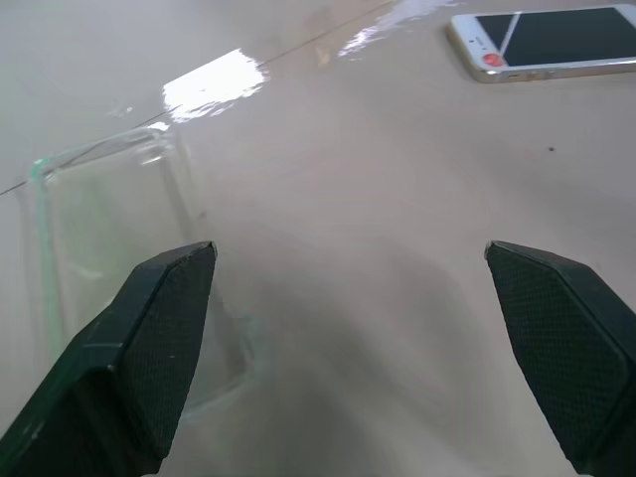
Checking: how far is point column 16, row 336 from my camera right now in inches? Use a full sentence.
Measured from the camera, point column 16, row 336 is 5.2 in away.
Determine whether point column 585, row 268 or point column 415, row 441 is closer to the camera. Use a full sentence.
Looking at point column 585, row 268 and point column 415, row 441, the camera sits closer to point column 585, row 268.
How far does point column 547, row 85 lie from the point of view of this shot in inches? Use a full sentence.
From the look of it, point column 547, row 85 is 7.7 in from the camera.
Let me check the distance from point column 446, row 54 to point column 415, row 441. Measure in inches. Use a full sentence.
Point column 446, row 54 and point column 415, row 441 are 7.6 in apart.
Let me know the depth of point column 542, row 331. Measure in inches. Use a full sentence.
The z-distance from the camera to point column 542, row 331 is 3.0 in.
